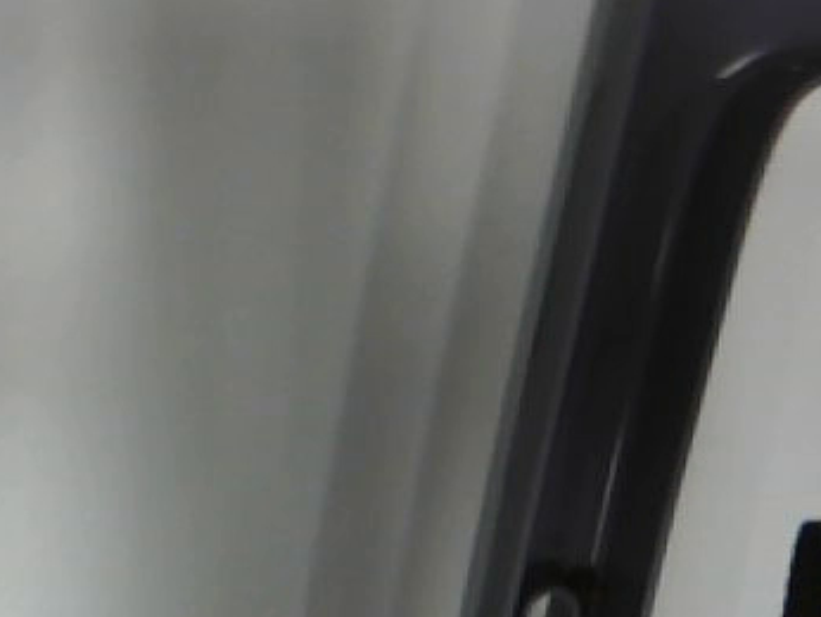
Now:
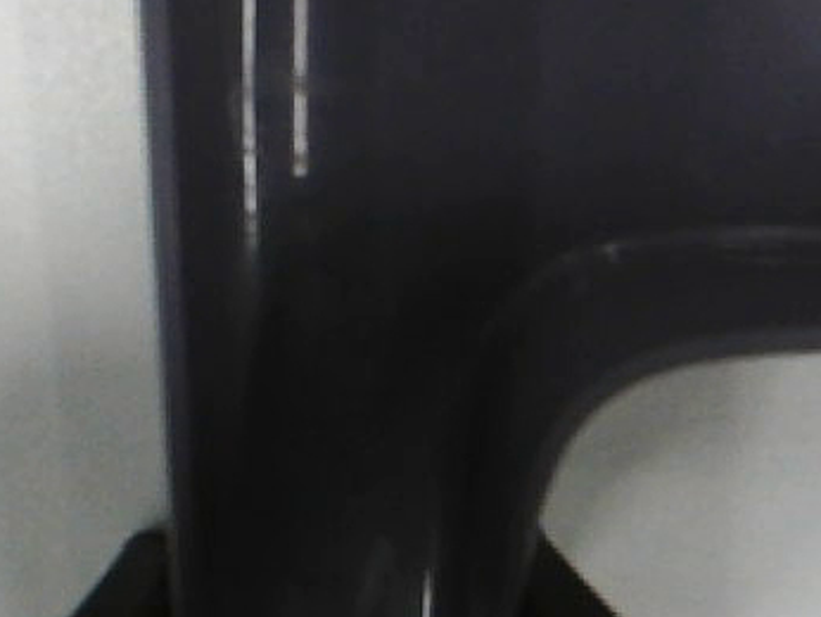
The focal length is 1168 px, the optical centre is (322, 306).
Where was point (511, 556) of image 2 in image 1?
on the gripper
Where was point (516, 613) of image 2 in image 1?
on the gripper
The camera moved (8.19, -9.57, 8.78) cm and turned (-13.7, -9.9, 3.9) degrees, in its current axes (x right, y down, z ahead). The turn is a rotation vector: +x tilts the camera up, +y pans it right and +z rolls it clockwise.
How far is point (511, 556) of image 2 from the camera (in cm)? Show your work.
Match in image 1: it moves with the camera, so can't triangulate
Depth ≈ 11.6 cm
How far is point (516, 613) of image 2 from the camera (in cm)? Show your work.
Match in image 1: it moves with the camera, so can't triangulate
Depth ≈ 10.4 cm
